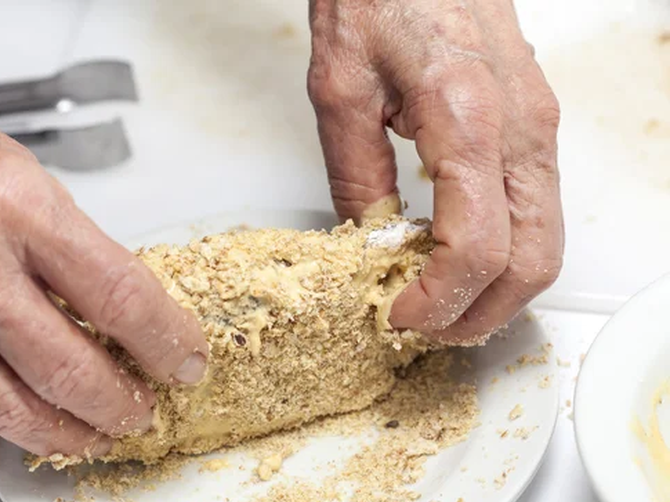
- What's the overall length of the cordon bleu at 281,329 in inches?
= 5.6
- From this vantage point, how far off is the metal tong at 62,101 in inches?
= 25.2
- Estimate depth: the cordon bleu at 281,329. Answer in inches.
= 17.9
